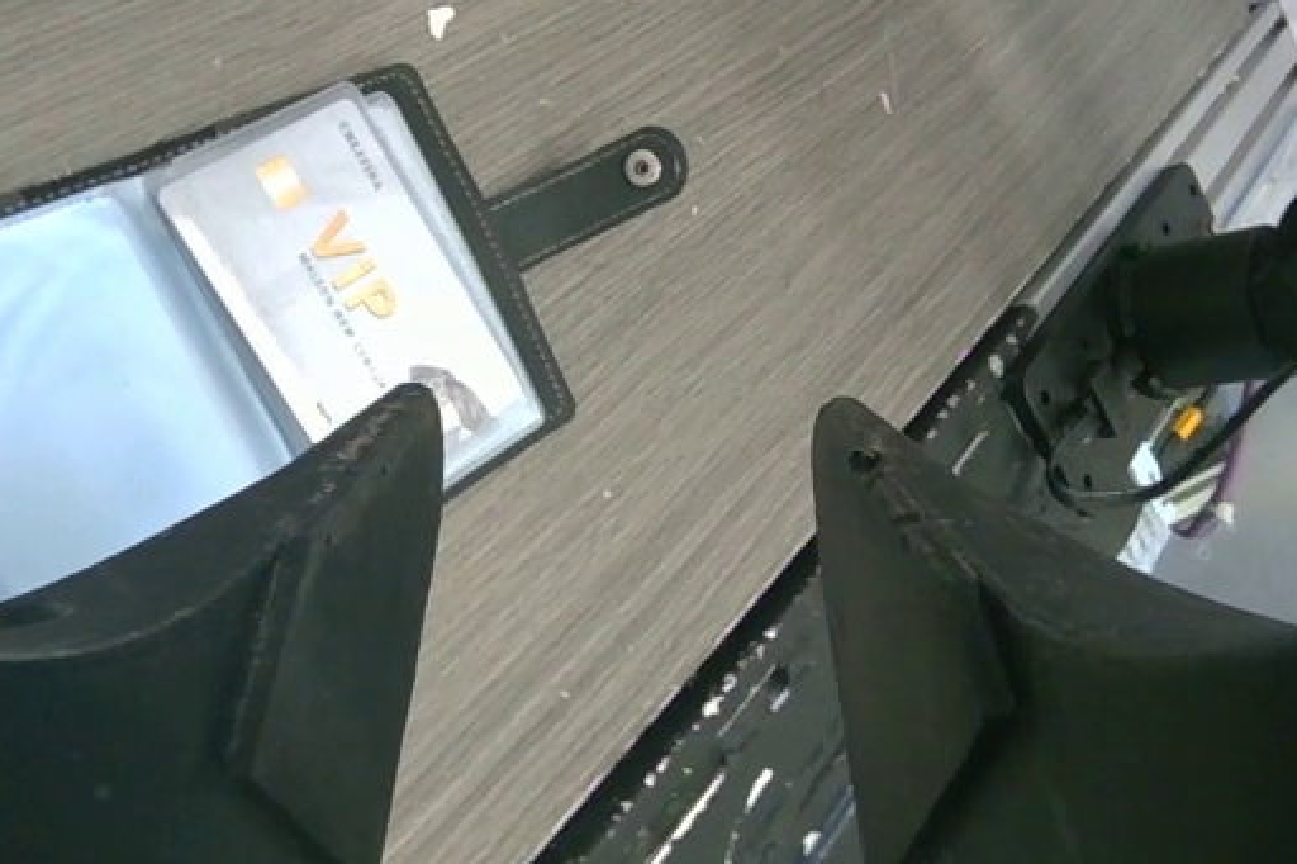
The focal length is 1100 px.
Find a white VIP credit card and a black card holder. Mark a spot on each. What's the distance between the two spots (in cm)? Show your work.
White VIP credit card: at (295, 214), depth ~ 25.0 cm
Black card holder: at (621, 181), depth ~ 29.7 cm
Gap across the image ~ 7.5 cm
Depth gap = 29.7 - 25.0 = 4.7 cm
Distance = sqrt(gap across the image**2 + depth gap**2) = sqrt(7.5**2 + 4.7**2) = 8.9 cm
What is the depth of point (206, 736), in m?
0.07
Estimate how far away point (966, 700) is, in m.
0.08
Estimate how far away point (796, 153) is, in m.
0.37
